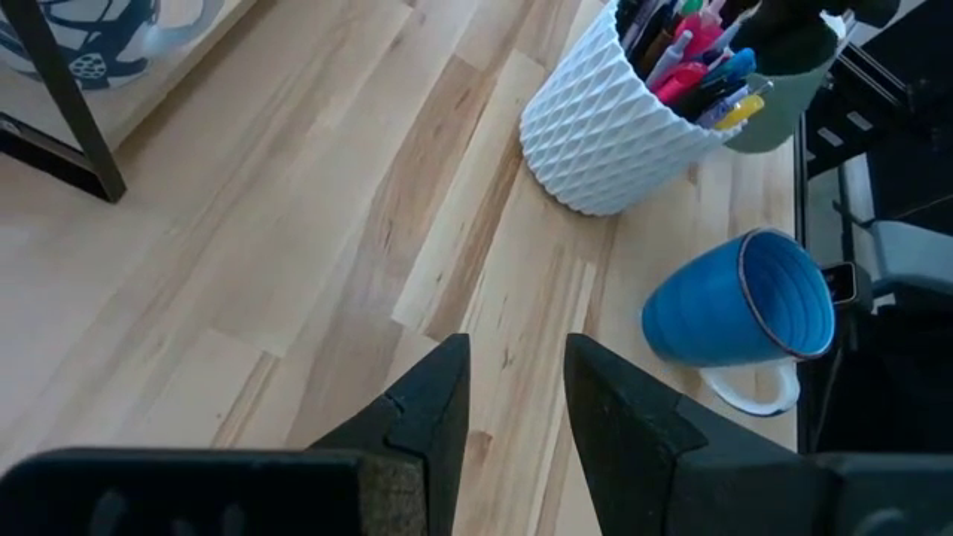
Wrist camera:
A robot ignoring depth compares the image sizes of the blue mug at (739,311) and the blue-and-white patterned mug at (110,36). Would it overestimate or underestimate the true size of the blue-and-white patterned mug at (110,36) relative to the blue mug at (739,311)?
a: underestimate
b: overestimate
b

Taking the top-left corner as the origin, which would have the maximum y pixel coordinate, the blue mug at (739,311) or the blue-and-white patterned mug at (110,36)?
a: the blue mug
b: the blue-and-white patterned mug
a

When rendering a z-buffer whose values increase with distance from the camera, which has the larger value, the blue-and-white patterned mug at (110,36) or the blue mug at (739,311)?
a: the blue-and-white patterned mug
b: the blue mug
b

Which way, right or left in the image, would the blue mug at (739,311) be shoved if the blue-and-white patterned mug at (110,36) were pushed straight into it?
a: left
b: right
b

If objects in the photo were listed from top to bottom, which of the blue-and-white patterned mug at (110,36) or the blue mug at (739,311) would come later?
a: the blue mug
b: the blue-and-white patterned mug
a

